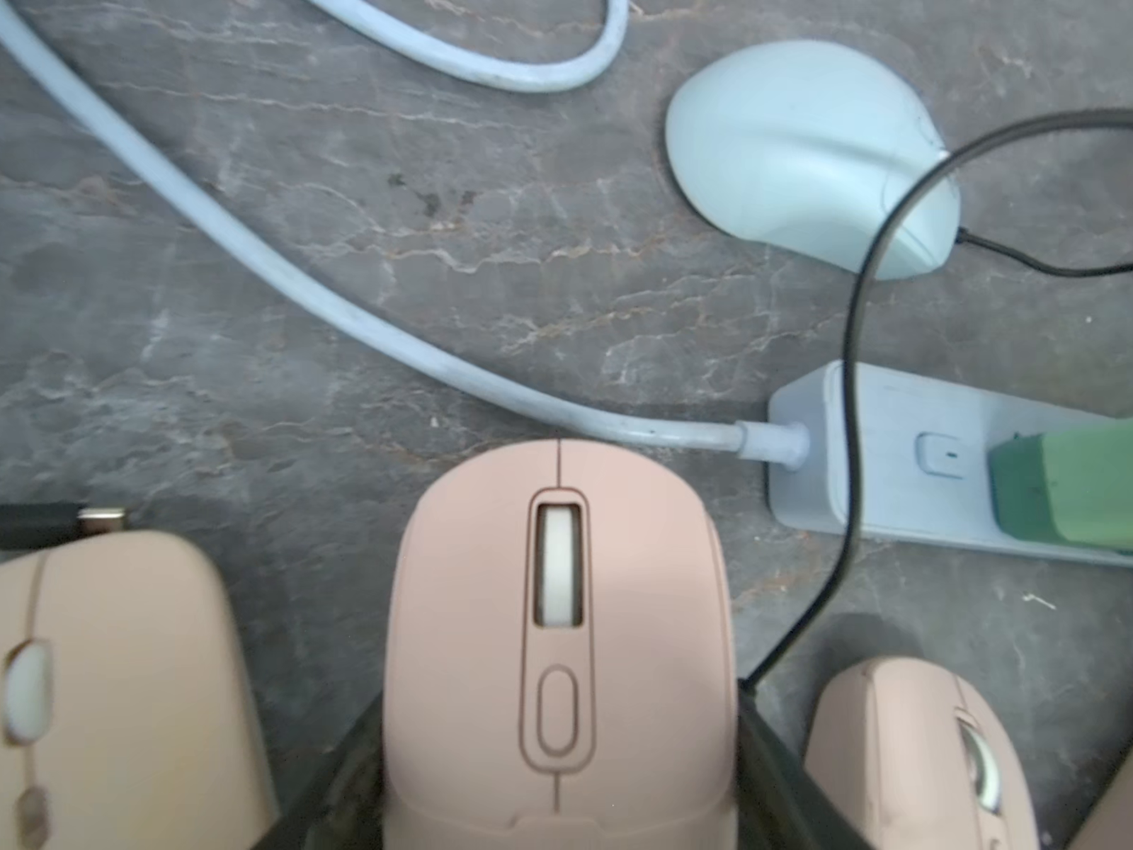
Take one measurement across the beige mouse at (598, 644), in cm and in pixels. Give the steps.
Physical size ~ 5.4 cm
Endpoints: (388, 644), (732, 644)
Size in pixels = 732 - 388 = 344 px
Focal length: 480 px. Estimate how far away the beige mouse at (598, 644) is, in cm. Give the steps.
Distance = focal length * physical size / size in pixels = 480 * 5.4 / 344 = 7.5 cm
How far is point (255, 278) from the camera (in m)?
0.123
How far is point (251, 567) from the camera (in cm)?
11.2
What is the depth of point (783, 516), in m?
0.144
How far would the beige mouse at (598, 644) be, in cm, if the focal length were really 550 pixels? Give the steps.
Distance = focal length * physical size / size in pixels = 550 * 5.4 / 344 = 8.6 cm
